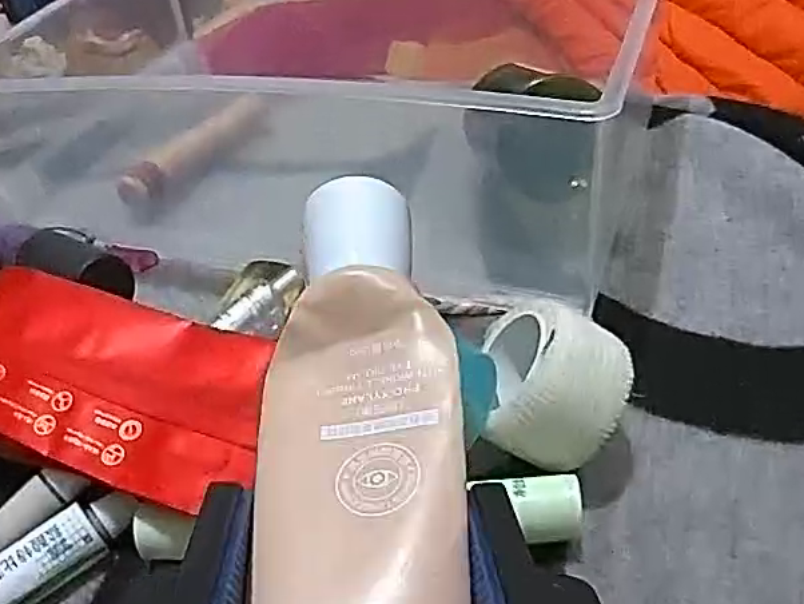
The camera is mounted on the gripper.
Would cropping away the left half of this picture keep the tape roll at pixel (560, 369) in view?
yes
Want the tape roll closer to the image centre? Push it from which side, right or left?
right
